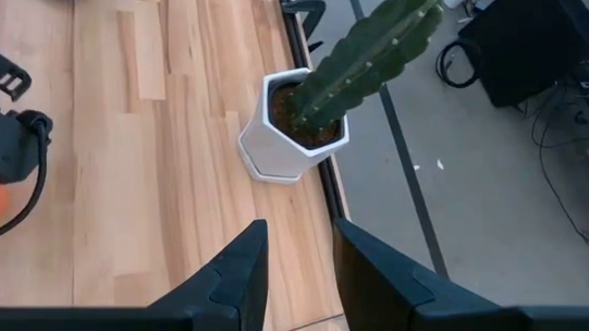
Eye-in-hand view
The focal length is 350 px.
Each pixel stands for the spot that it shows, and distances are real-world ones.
<question>How much distance lies between point (x=48, y=40) and point (x=384, y=235), point to point? No need to be exact.</question>
<answer>approximately 156 cm</answer>
<question>Between point (x=564, y=114) and point (x=145, y=175), how far is it? No need to be exact.</question>
<answer>approximately 326 cm</answer>
<question>What depth would a depth sensor at the camera report for point (x=564, y=114)? No need to be exact.</question>
<answer>approximately 282 cm</answer>
<question>Need the farther of point (x=446, y=216) and point (x=145, y=175) from the camera.</question>
<answer>point (x=446, y=216)</answer>
<question>Point (x=139, y=260) and point (x=463, y=178): which one is nearer to the camera?</question>
<answer>point (x=139, y=260)</answer>
